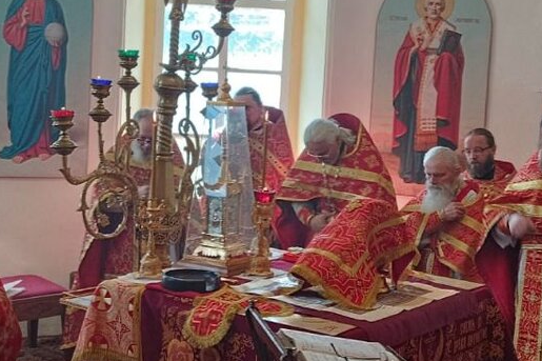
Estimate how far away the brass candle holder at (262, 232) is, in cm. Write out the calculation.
Opposite edges: (264, 188), (260, 276)
Physical size ~ 33.9 cm
Apparent size = sqrt((264 - 260)**2 + (276 - 188)**2) = 88 px
Focal length ~ 920 px
Distance from the camera = focal length * physical size / apparent size = 920 * 33.9 / 88 = 354.4 cm
